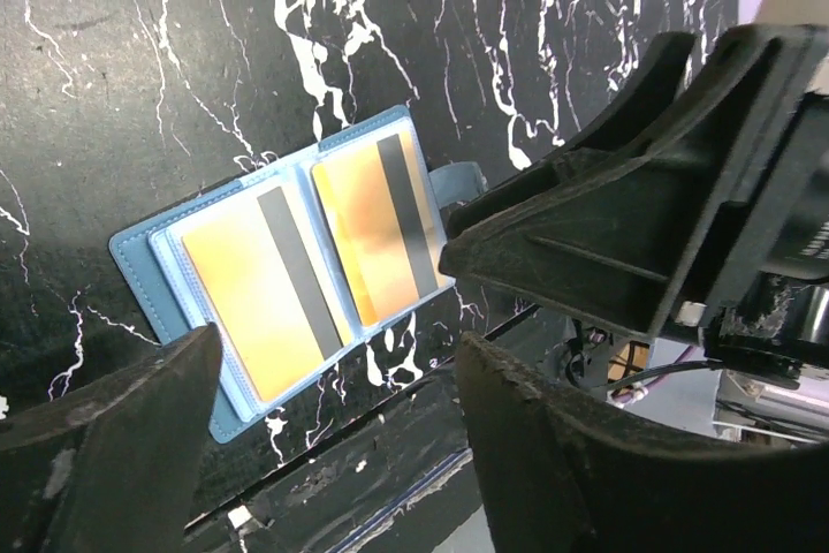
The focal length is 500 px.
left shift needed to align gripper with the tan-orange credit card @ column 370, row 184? nope
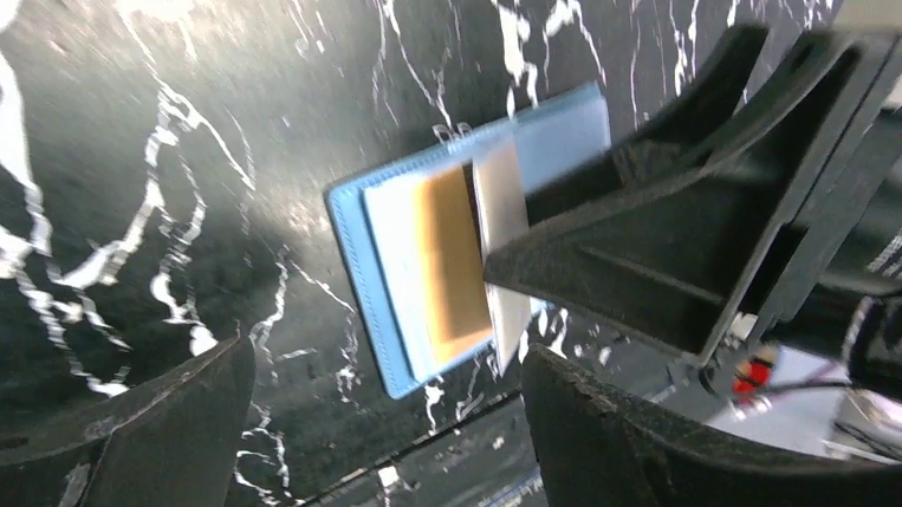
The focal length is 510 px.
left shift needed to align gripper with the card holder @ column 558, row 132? nope
